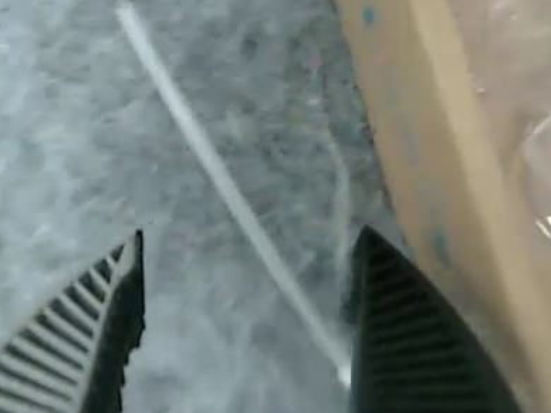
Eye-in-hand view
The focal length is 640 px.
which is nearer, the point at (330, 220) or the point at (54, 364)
the point at (54, 364)
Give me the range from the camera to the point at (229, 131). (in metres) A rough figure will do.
0.15 metres
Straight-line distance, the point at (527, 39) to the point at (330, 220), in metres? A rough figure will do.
0.06 metres
